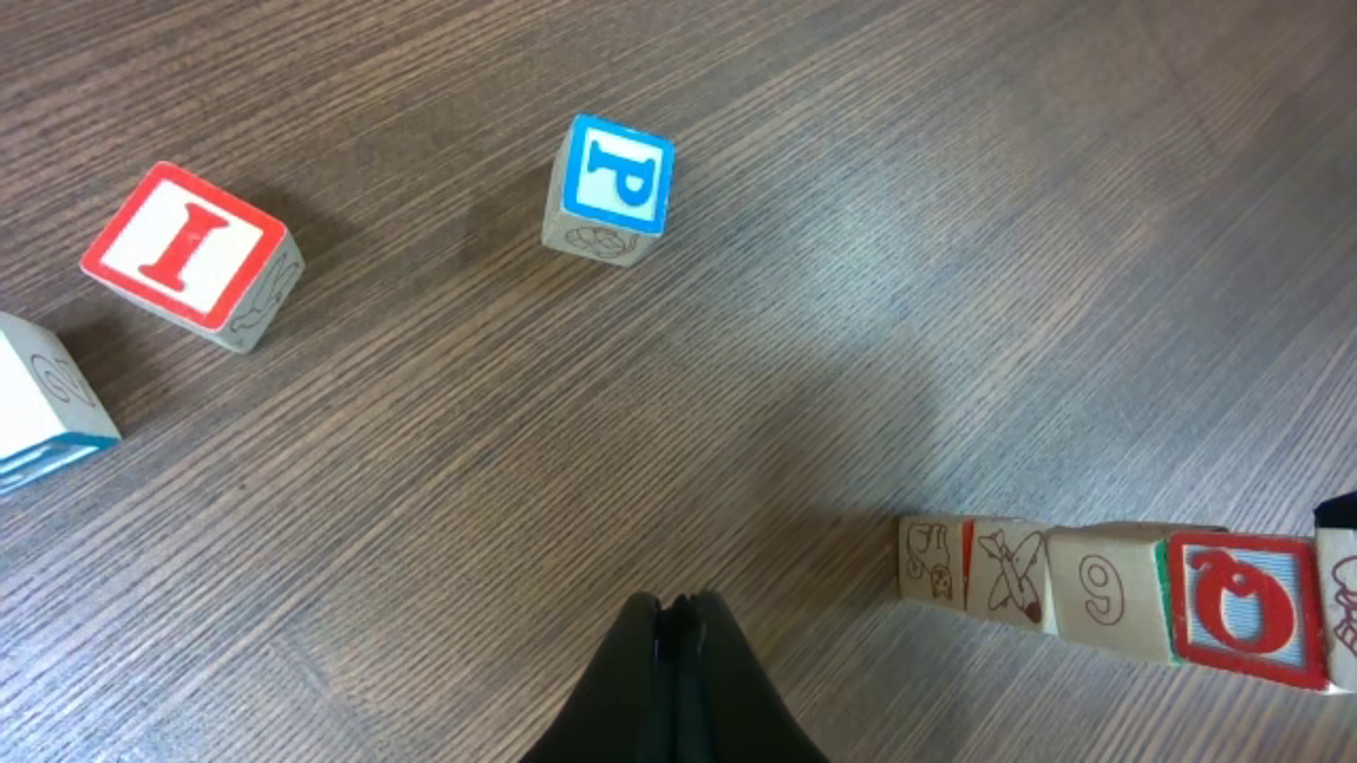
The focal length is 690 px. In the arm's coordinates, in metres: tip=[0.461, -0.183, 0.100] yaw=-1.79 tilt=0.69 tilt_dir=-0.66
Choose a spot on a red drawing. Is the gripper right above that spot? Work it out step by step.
Red drawing: pixel (1264, 645)
Spot straight below the gripper: (545, 556)
Error right in the picture ~ 0.134 m
Error up in the picture ~ -0.012 m
Picture right, in the arm's axes = (cos(yaw), sin(yaw)) = (cos(-1.79), sin(-1.79)) = (-0.217, -0.976)
Picture up, in the arm's axes = (-sin(yaw), cos(yaw)) = (0.976, -0.217)
Move = error right * picture right + error up * picture up = 0.134 * (-0.217, -0.976) + (-0.012) * (0.976, -0.217) = (-0.041, -0.128) m
Goal = tip + move = (0.461, -0.183) + (-0.041, -0.128) = (0.420, -0.311) m
Distance to move = sqrt((-0.041)**2 + (-0.128)**2) = 0.134 m
Lined up (within 0.02 m)? 0.134 >= 0.02, so no
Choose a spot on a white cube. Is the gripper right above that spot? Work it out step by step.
White cube: pixel (196, 255)
Spot straight below the gripper: (545, 556)
Error right in the picture ~ -0.085 m
Error up in the picture ~ 0.069 m
Picture right, in the arm's axes = (cos(yaw), sin(yaw)) = (cos(-1.79), sin(-1.79)) = (-0.217, -0.976)
Picture up, in the arm's axes = (-sin(yaw), cos(yaw)) = (0.976, -0.217)
Move = error right * picture right + error up * picture up = -0.085 * (-0.217, -0.976) + 0.069 * (0.976, -0.217) = (0.086, 0.068) m
Goal = tip + move = (0.461, -0.183) + (0.086, 0.068) = (0.547, -0.115) m
Distance to move = sqrt(0.086**2 + 0.068**2) = 0.110 m
Lined up (within 0.02 m)? 0.110 >= 0.02, so no
